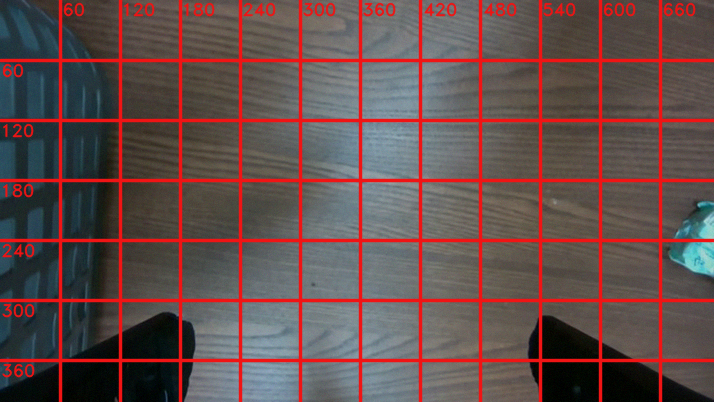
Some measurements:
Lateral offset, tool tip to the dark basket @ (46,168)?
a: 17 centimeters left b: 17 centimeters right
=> a
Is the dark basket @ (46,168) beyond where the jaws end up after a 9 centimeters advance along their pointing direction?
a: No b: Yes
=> b
